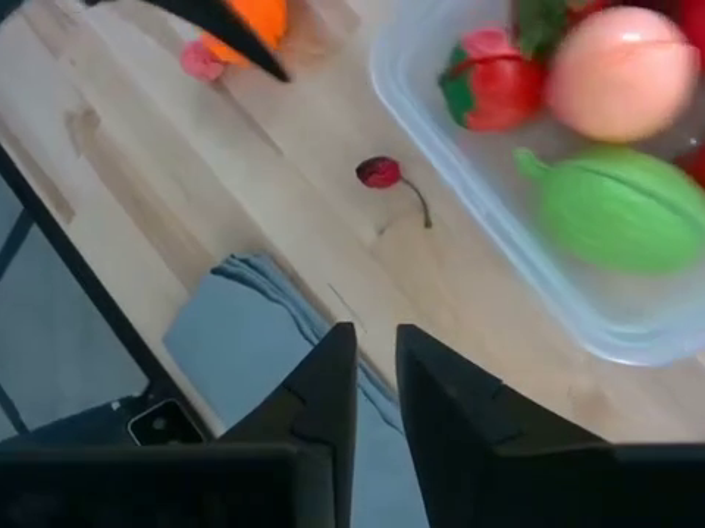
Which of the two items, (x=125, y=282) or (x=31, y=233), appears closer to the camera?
(x=125, y=282)

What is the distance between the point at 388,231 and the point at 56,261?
29.2 centimetres

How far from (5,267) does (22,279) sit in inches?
1.07

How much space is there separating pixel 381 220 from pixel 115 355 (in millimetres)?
255

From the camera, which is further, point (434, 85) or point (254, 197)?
point (254, 197)

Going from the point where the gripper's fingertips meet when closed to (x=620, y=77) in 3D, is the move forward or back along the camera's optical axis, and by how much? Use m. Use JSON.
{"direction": "forward", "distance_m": 0.073}

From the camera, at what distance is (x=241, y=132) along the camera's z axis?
0.999 ft

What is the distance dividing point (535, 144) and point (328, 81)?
120mm

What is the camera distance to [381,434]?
0.28m

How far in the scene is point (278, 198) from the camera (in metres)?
0.30

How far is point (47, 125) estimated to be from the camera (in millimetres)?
375

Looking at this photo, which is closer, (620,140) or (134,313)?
(620,140)

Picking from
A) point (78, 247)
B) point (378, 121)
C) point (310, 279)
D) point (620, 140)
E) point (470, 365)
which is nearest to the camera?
point (470, 365)

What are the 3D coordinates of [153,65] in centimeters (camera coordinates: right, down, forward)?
(-13.7, -13.7, 32.4)

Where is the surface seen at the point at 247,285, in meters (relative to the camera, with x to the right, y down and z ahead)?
(-0.063, 0.013, 0.285)

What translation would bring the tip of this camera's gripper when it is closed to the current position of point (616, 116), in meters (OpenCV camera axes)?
(0.095, -0.076, 0.079)

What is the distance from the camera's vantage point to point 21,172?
0.39 m

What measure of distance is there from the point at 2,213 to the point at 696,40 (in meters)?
0.50

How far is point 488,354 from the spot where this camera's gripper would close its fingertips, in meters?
0.17

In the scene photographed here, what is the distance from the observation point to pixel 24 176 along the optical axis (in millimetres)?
393

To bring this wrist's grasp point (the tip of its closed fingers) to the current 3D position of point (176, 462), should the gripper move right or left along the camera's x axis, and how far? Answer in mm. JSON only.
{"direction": "left", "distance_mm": 21}

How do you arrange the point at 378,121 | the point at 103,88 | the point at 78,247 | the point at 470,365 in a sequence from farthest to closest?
the point at 78,247
the point at 103,88
the point at 378,121
the point at 470,365

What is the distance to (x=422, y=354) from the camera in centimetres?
8.9

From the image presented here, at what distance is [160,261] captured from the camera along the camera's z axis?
346 mm

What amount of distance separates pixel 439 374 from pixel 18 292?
0.47 metres

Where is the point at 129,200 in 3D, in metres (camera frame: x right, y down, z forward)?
(-0.164, -0.047, 0.350)

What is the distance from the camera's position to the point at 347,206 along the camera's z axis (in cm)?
28.4
